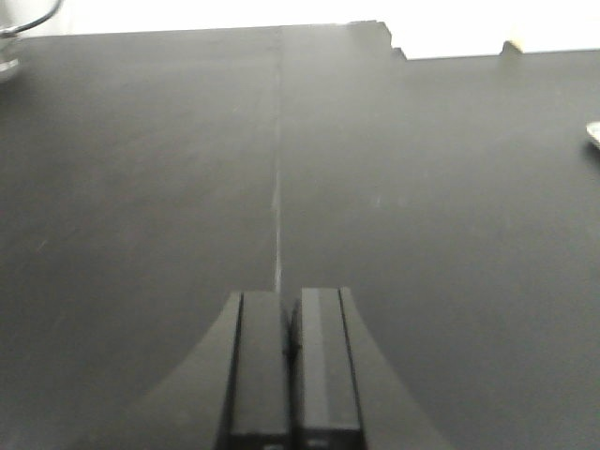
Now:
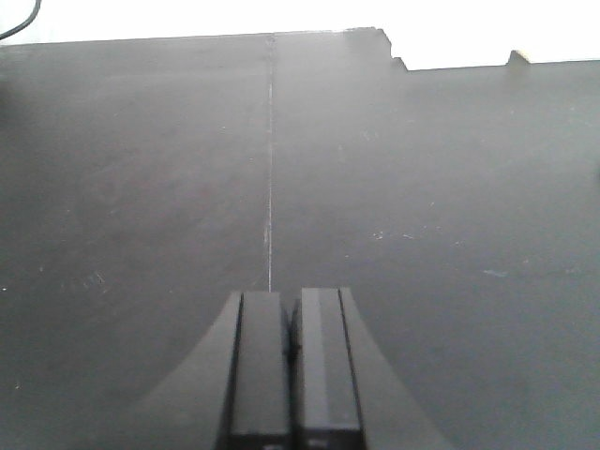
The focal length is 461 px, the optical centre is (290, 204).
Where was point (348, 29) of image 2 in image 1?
[351, 22]
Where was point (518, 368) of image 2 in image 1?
[496, 306]
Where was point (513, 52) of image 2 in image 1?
[506, 42]
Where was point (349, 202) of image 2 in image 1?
[350, 173]
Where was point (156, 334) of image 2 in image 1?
[177, 279]
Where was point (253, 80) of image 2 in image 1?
[262, 68]
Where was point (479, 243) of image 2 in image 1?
[467, 206]
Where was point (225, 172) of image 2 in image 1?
[236, 148]
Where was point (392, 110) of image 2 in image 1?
[391, 94]
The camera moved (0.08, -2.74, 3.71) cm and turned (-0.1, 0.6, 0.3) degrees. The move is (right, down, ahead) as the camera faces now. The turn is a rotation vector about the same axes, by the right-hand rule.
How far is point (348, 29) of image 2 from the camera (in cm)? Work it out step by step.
Same point in image 1: (351, 22)
Lens distortion: small
Without the rotation = (351, 22) rotated by (0.1, -0.6, -0.3) degrees = (345, 21)
Disparity in y = 21 - 29 = -8 px, too small to triangulate
Depth ≈ 76.0 cm
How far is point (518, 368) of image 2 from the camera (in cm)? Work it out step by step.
Same point in image 1: (496, 306)
Lens distortion: small
Without the rotation = (496, 306) rotated by (0.1, -0.6, -0.3) degrees = (491, 304)
Disparity in y = 304 - 368 = -64 px
Pixels from centre = 304 - 204 = 100 px
Depth = (focal length · move down - pixels from centre · move ahead) / disparity = (461 · (-2.74) - 100 · 3.71) / (-64) = (-1263.14 - 371) / (-64) = -1634.14 / (-64) = 25.5 cm
